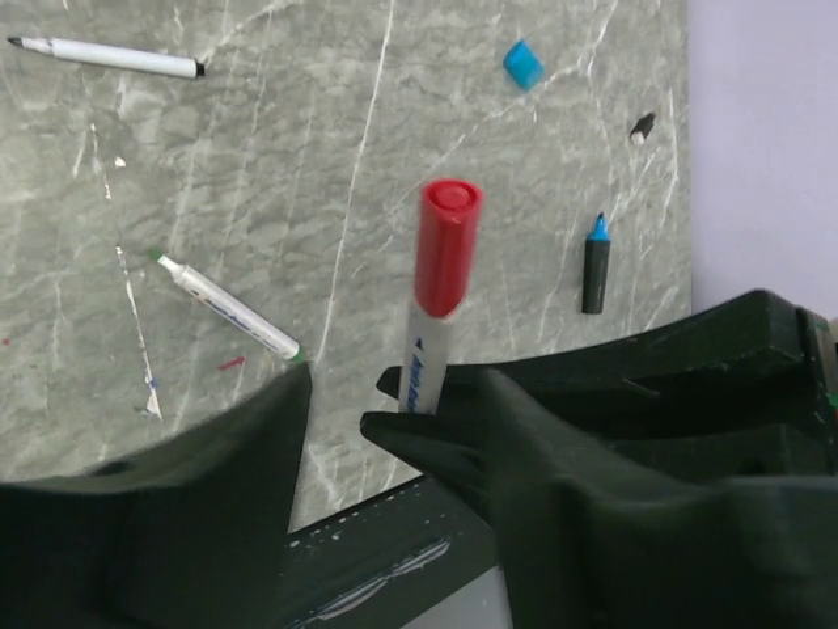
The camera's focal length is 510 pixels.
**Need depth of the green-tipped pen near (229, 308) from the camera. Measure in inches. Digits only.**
12.4

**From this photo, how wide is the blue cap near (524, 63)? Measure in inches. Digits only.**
1.1

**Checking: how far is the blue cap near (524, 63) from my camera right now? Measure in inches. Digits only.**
16.6

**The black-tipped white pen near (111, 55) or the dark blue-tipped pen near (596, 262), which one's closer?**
black-tipped white pen

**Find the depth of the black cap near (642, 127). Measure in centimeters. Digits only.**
52.8

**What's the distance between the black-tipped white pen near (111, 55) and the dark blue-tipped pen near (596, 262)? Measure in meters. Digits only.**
0.416

